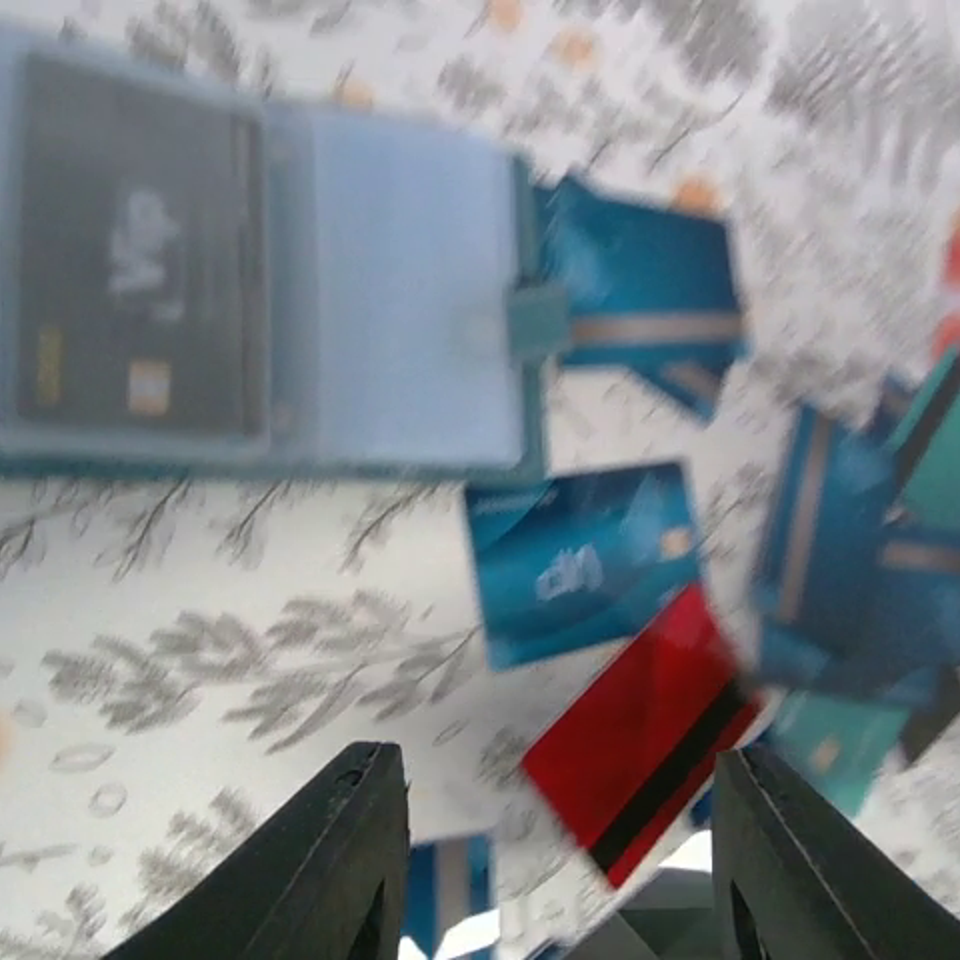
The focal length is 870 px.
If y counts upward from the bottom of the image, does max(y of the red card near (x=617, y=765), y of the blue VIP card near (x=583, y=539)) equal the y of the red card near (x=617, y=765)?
no
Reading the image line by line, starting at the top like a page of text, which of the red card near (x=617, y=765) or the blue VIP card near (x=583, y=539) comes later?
the red card
